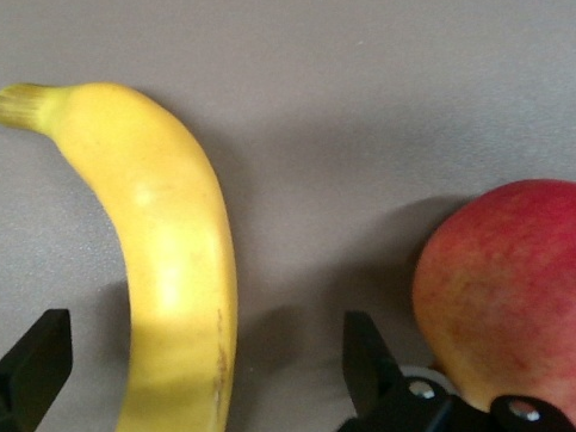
Query: Someone behind the camera has a finger on the apple @ 514,277. Should I tell them to slide it right or left to reach the banana @ 146,168?
Result: left
Query: Which direction, right or left, should a viewer glance to move from the apple @ 514,277 over to the banana @ 146,168 in this picture?
Result: left
Query: With scissors working down from the picture's top, which of the apple @ 514,277 or the banana @ 146,168 do they reach first?
Result: the banana
